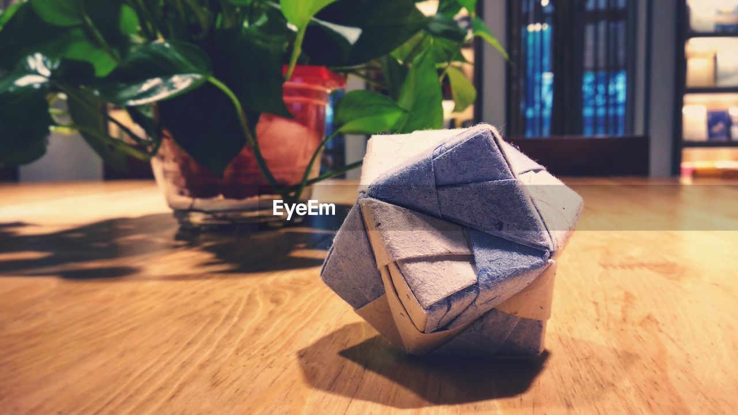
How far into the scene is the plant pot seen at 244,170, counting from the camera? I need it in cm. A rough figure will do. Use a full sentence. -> The depth of the plant pot seen at 244,170 is 53 centimeters.
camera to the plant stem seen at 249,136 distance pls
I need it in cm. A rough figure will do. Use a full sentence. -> Measured from the camera, the plant stem seen at 249,136 is 48 centimeters away.
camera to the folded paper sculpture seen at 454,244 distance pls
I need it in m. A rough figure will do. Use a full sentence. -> Along the camera's viewing axis, the folded paper sculpture seen at 454,244 is 0.26 meters out.
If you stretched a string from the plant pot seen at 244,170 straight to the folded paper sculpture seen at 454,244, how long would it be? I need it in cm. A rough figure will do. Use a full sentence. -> In the real scene, the plant pot seen at 244,170 and the folded paper sculpture seen at 454,244 are separated by 29 centimeters, point to point.
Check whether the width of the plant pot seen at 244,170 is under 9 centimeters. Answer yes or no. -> no
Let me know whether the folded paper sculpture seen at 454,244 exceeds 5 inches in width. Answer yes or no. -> no
